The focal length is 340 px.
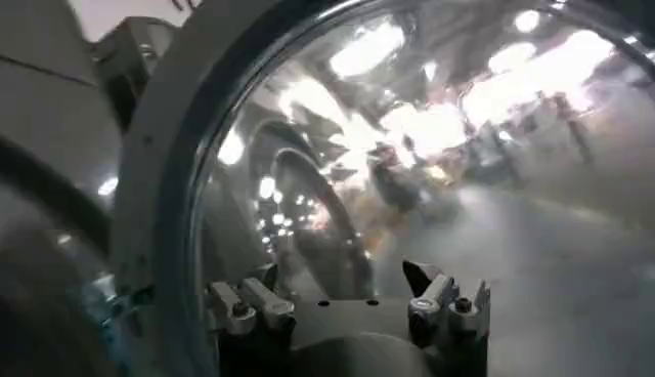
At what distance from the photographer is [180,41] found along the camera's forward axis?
152 millimetres

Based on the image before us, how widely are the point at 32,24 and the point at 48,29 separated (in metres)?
0.016

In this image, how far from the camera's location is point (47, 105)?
1.049 ft

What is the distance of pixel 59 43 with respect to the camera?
36.4 cm

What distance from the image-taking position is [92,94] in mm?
375

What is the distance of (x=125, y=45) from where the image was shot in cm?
51.8

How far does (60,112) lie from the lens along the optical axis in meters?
0.329

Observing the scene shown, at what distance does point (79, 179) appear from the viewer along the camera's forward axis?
313mm

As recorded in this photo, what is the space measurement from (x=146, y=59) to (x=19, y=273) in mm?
379

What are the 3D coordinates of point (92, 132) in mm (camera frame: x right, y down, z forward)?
(-248, -63, 352)

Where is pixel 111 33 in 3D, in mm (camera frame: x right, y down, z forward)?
(-339, -248, 522)

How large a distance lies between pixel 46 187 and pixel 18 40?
0.156m

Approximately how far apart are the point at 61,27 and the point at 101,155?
0.162 metres

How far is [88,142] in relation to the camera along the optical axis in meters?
0.342

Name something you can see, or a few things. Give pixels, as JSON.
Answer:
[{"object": "dryer door", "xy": [410, 154]}]
